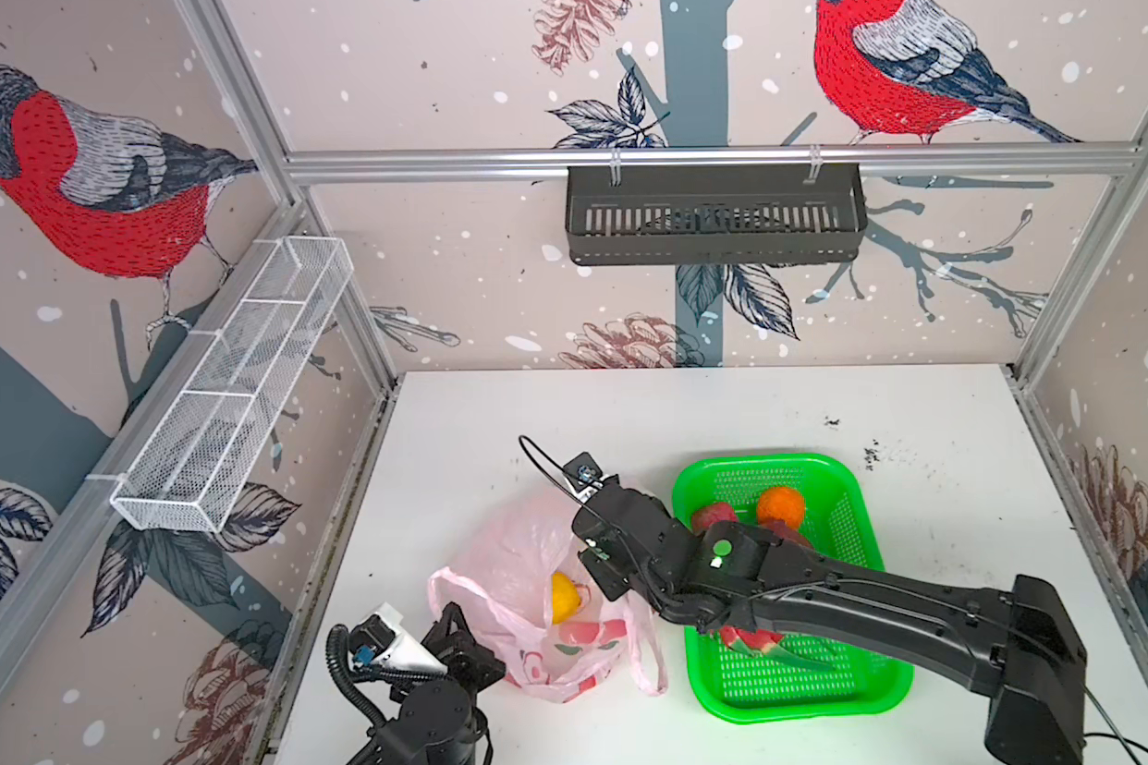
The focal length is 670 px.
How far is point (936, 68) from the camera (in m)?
0.903
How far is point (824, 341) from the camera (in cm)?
124.5
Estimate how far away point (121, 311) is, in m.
0.713
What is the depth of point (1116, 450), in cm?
102.7
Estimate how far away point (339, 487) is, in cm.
115.3
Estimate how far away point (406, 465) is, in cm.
111.8
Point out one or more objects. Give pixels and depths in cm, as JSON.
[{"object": "white wire mesh shelf", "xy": [225, 391], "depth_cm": 79.7}, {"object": "black hanging wire basket", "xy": [669, 214], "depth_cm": 110.4}]
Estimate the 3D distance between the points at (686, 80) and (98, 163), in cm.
68.1
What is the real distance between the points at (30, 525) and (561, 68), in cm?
77.4
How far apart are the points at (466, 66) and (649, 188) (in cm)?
28.7
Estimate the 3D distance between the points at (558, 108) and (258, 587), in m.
0.779
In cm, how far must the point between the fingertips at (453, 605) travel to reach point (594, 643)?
17.7
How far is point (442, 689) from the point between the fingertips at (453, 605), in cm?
19.2
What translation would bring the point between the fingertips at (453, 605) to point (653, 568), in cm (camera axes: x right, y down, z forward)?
23.0, -8.1, -19.3
